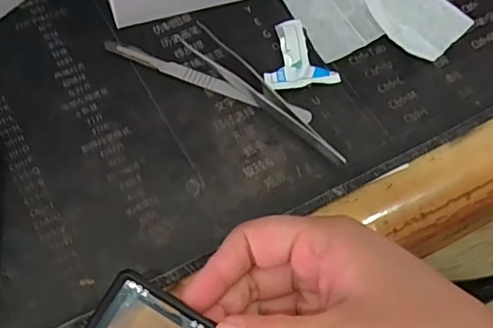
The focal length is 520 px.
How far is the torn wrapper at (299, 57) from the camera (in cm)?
32.4
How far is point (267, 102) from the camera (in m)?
0.305
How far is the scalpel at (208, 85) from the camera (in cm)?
31.6
